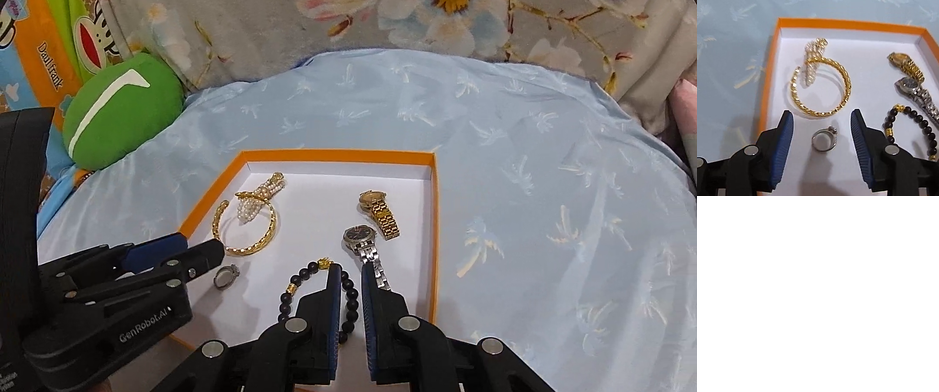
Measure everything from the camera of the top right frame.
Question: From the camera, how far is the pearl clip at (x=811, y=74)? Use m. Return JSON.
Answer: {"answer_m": 0.192}

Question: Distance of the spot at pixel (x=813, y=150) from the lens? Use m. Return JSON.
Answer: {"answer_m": 0.158}

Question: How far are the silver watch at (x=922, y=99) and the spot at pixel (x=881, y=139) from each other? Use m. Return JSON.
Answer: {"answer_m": 0.125}

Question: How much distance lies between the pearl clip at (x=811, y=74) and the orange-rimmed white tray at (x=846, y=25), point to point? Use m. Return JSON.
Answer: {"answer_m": 0.083}

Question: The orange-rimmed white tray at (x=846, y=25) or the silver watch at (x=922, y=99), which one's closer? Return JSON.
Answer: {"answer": "silver watch"}

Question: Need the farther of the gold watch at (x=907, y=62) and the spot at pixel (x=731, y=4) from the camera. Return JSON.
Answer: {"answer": "spot at pixel (x=731, y=4)"}

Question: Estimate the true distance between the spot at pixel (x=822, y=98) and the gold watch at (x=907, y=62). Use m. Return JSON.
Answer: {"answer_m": 0.113}

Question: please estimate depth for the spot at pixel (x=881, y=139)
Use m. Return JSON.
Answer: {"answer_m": 0.090}

